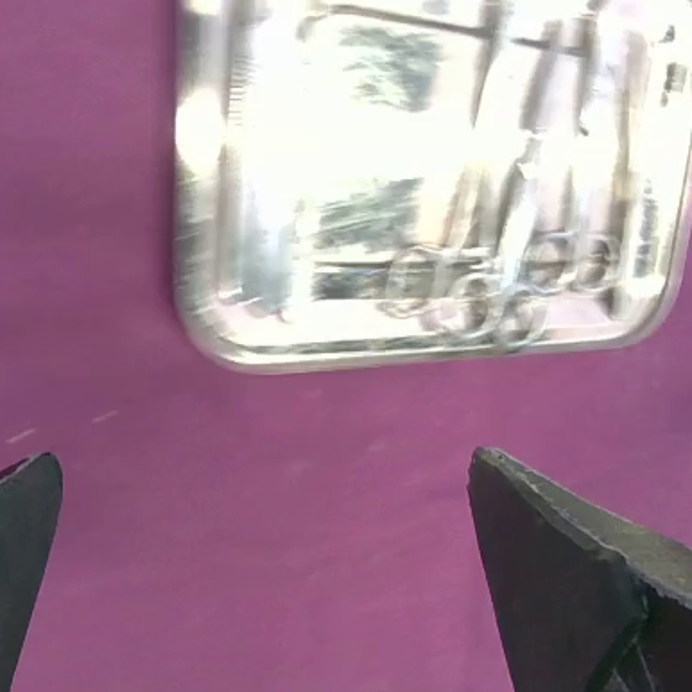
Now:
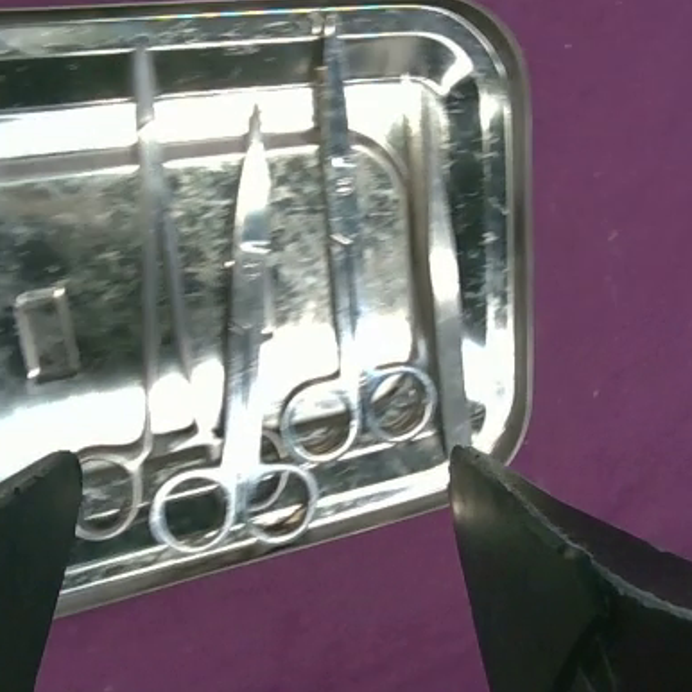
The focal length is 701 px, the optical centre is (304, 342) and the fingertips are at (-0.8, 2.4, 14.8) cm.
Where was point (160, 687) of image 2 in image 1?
[408, 453]
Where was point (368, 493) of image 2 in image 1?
[573, 326]
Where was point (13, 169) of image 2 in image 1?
[420, 22]
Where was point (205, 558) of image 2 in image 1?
[464, 350]
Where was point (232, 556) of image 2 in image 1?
[483, 351]
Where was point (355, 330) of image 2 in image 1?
[581, 202]
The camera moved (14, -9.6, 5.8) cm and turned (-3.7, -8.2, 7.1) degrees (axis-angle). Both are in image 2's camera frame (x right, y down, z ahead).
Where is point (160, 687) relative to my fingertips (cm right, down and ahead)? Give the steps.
Match in image 1: (408, 453)
Lens distortion: small
Without the rotation = (408, 453) rotated by (3.7, 8.2, -7.1) degrees = (523, 390)
Parallax in x = 523 - 160 = 363 px
Pixels from centre = 523 - 304 = 219 px
Depth = (focal length * move right - pixels from centre * move ahead) / parallax = (701 * 14 - 219 * 5.8) / 363 = (9814 - 1270.2) / 363 = 8543.8 / 363 = 23.5 cm
Right of the camera: about -4.9 cm
Down from the camera: about 11.7 cm
Offset = (right, down, depth) - fingertips = (-4.9, 11.7, 23.5) - (-0.8, 2.4, 14.8) = (-4.1, 9.3, 8.7) cm
Would the fingertips close on that exact spot? no
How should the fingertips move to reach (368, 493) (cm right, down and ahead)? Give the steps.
Match in image 1: (573, 326)
Lens distortion: small
Without the rotation = (573, 326) rotated by (3.7, 8.2, -7.1) degrees = (690, 236)
Parallax in x = 690 - 368 = 322 px
Pixels from centre = 690 - 304 = 386 px
Depth = (focal length * move right - pixels from centre * move ahead) / parallax = (701 * 14 - 386 * 5.8) / 322 = (9814 - 2238.8) / 322 = 7575.2 / 322 = 23.5 cm
Right of the camera = (x - centre x) * depth / focal length = (368 - 304) * 23.5 / 701 = 2.1 cm
Down from the camera = (y - centre y) * depth / focal length = (493 - 342) * 23.5 / 701 = 5.1 cm
Offset = (right, down, depth) - fingertips = (2.1, 5.1, 23.5) - (-0.8, 2.4, 14.8) = (2.9, 2.7, 8.7) cm
Would the fingertips close on that exact spot? no
